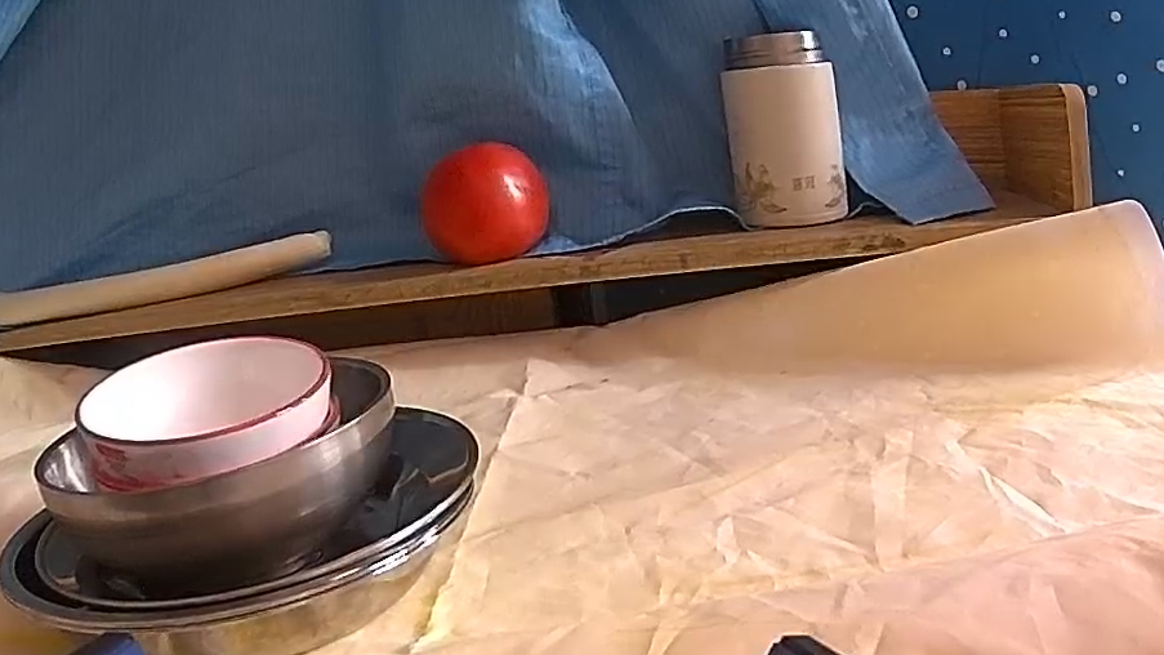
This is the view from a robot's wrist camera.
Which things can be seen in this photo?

There are stacked bowls, a tomato, a white flask, a pale rod, a wooden shelf, a blue cloth and a crumpled cream sheet.

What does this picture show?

A stack of bowls sits on a crumpled cream covering, in front of a wooden shelf holding a tomato, a pale rod and a flask against a blue cloth.

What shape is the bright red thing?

Round, like a ball

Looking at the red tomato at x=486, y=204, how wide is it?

2.8 inches

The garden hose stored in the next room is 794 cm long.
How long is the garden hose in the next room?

The garden hose is 794 cm long.

